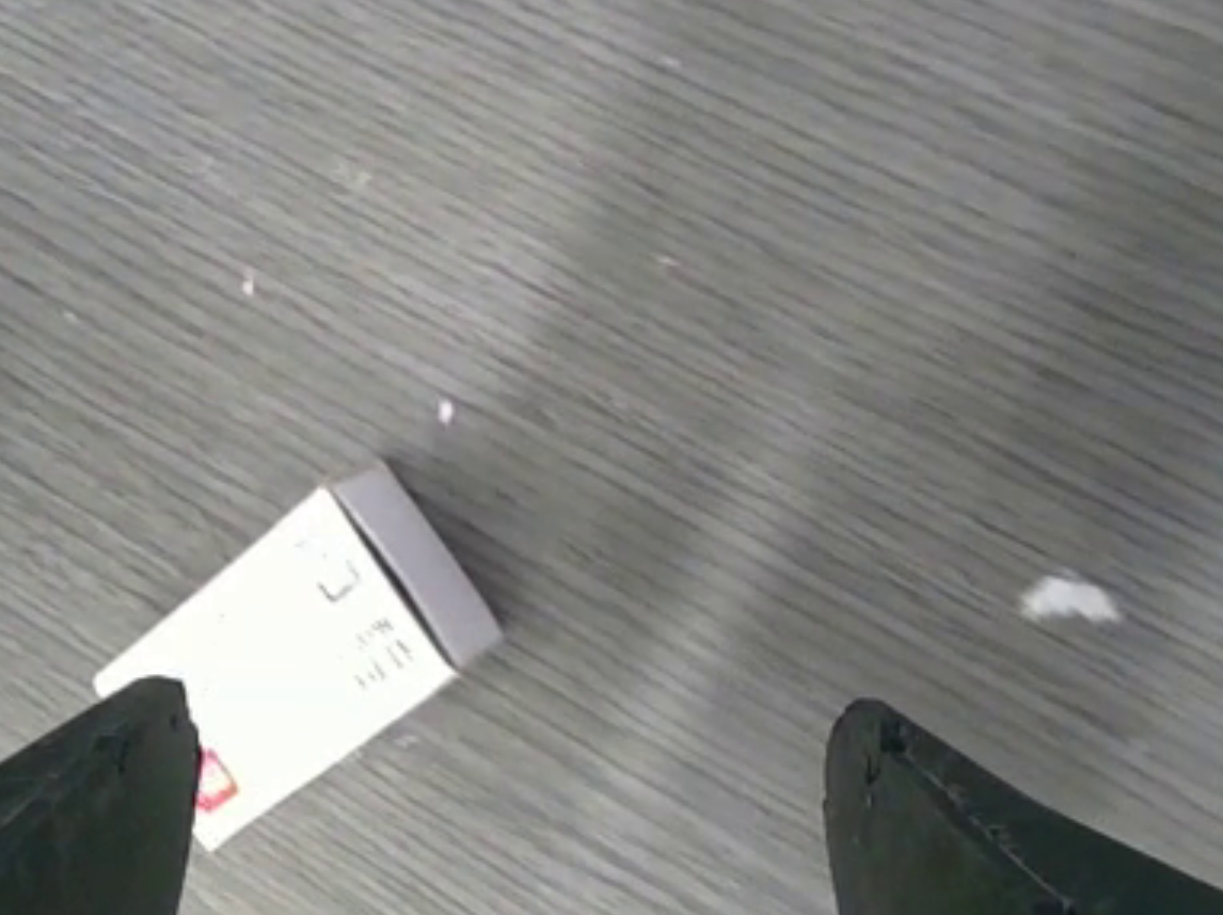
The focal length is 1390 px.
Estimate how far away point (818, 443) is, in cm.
17.0
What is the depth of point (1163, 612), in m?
0.160
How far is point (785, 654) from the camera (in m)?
0.179
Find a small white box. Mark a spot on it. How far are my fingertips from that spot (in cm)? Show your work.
Where the fingertips would meet: at (504, 721), depth ≈ 14.9 cm
Small white box: at (340, 622), depth ≈ 18.5 cm
Ahead = object depth - fingertip depth = 18.5 - 14.9 = 3.6 cm
Right of the fingertips ≈ -2.3 cm
Down from the fingertips ≈ -0.9 cm
Total distance = √(ahead² + right² + down²) = √(3.6² + (-2.3)² + (-0.9)²) = 4.4 cm
